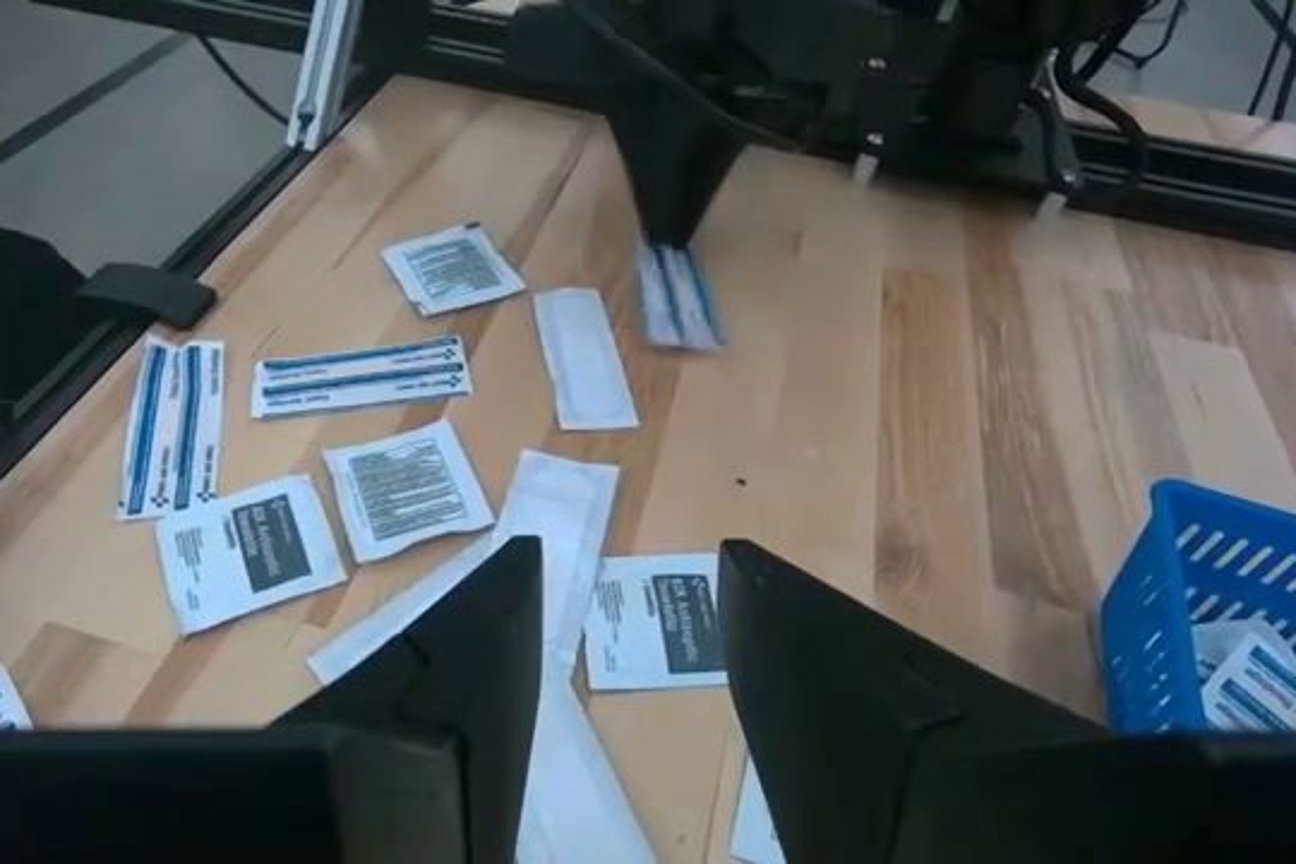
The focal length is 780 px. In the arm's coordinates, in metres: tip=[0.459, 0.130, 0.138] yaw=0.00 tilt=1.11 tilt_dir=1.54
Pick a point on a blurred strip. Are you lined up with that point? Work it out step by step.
Blurred strip: at (678, 303)
Going straight down, the gripper lands at: (565, 860)
Offset right in the image ≈ 0.055 m
Offset up in the image ≈ 0.244 m
Image right, in the arm's axes = (cos(yaw), sin(yaw)) = (cos(0.00), sin(0.00)) = (1.000, 0.000)
Image up, in the arm's axes = (-sin(yaw), cos(yaw)) = (0.000, 1.000)
Move = offset right × image right + offset up × image up = 0.055 × (1.000, 0.000) + 0.244 × (0.000, 1.000) = (0.055, 0.244) m
Goal = tip + move = (0.459, 0.130) + (0.055, 0.244) = (0.514, 0.374) m
Distance to move = √(0.055² + 0.244²) = 0.250 m
Lined up (within 0.02 m)? 0.250 ≥ 0.02, so no
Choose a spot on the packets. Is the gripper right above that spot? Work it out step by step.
Packets: at (409, 490)
Going straight down, the gripper lands at: (565, 860)
Offset right in the image ≈ -0.059 m
Offset up in the image ≈ 0.125 m
Image right, in the arm's axes = (cos(yaw), sin(yaw)) = (cos(0.00), sin(0.00)) = (1.000, 0.000)
Image up, in the arm's axes = (-sin(yaw), cos(yaw)) = (0.000, 1.000)
Move = offset right × image right + offset up × image up = -0.059 × (1.000, 0.000) + 0.125 × (0.000, 1.000) = (-0.059, 0.125) m
Goal = tip + move = (0.459, 0.130) + (-0.059, 0.125) = (0.400, 0.255) m
Distance to move = √((-0.059)² + 0.125²) = 0.138 m
Lined up (within 0.02 m)? 0.138 ≥ 0.02, so no
